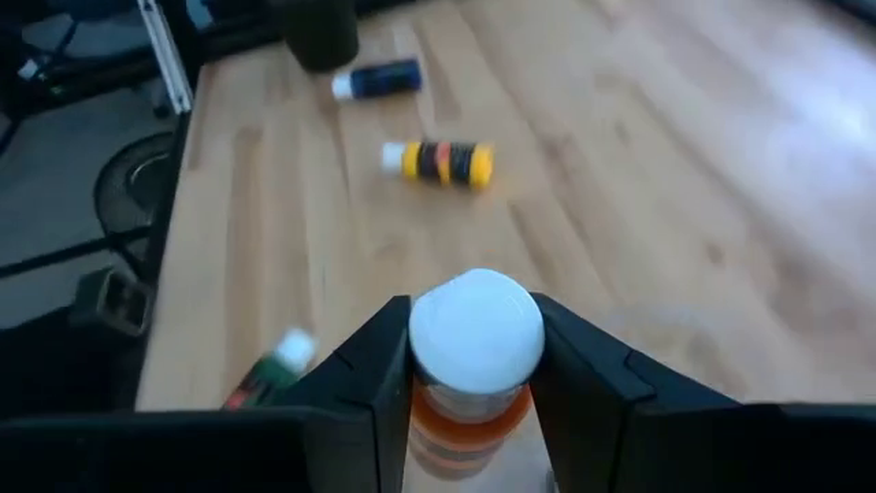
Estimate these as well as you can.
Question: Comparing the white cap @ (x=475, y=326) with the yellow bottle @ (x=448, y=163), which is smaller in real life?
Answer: The white cap

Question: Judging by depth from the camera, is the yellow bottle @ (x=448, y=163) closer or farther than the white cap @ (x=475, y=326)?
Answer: Farther

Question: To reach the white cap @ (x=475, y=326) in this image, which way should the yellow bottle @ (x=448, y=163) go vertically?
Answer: Down

